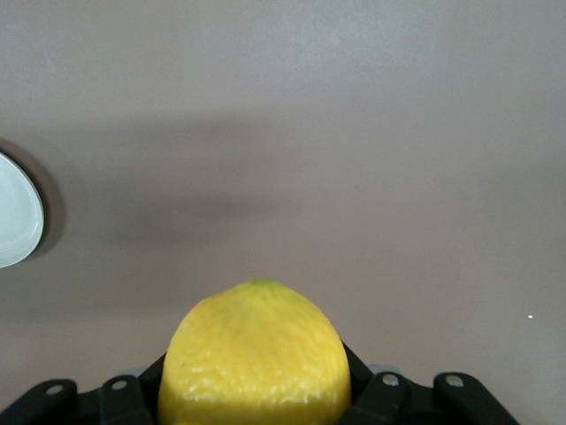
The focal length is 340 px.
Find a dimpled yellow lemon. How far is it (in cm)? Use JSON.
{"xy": [256, 356], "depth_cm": 11.3}
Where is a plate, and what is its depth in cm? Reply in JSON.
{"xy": [20, 201], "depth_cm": 47.4}
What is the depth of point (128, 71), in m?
0.431
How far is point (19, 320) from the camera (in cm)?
56.1
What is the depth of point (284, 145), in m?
0.474
